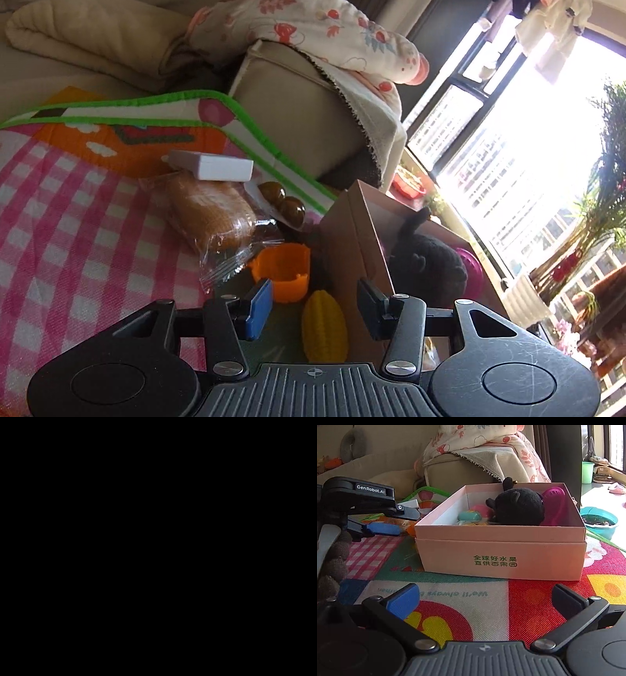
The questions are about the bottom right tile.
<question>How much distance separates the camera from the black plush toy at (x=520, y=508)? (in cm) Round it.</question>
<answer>About 30 centimeters from the camera.</answer>
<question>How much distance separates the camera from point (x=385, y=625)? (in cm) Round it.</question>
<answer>About 7 centimeters from the camera.</answer>
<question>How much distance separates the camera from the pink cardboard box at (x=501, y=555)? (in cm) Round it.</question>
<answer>About 22 centimeters from the camera.</answer>
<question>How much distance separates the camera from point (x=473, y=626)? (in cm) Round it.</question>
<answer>About 18 centimeters from the camera.</answer>
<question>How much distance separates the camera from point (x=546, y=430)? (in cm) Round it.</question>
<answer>About 79 centimeters from the camera.</answer>
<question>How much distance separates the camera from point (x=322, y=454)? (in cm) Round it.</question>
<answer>About 138 centimeters from the camera.</answer>
